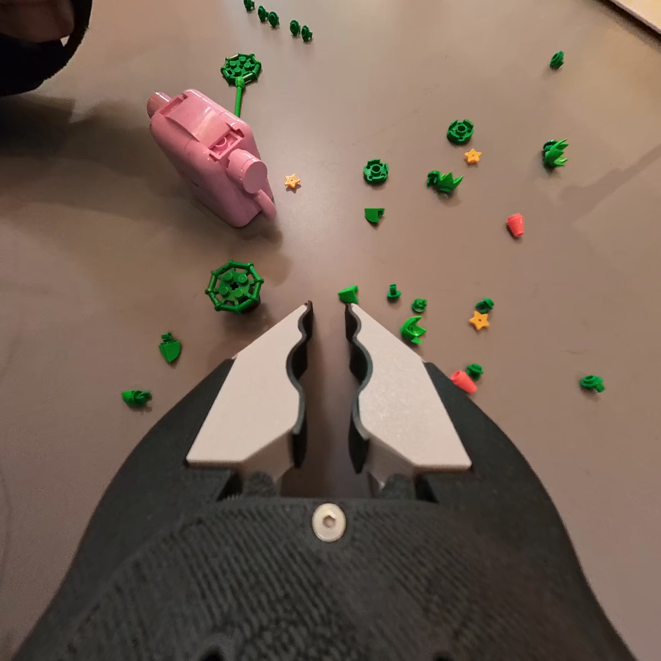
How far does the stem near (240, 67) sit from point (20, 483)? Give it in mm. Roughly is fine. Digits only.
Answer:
296
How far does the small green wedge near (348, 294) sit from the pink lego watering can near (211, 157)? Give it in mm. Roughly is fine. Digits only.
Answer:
93
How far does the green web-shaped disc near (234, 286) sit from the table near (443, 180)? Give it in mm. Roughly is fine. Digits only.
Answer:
136
